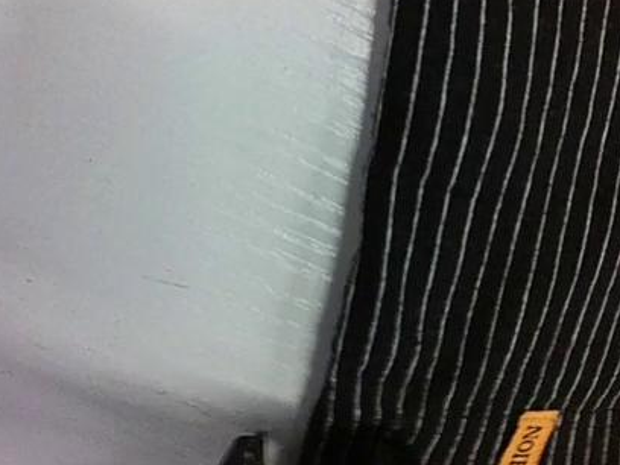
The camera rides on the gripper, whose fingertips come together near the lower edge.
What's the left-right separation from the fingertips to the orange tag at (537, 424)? Right 45 millimeters.
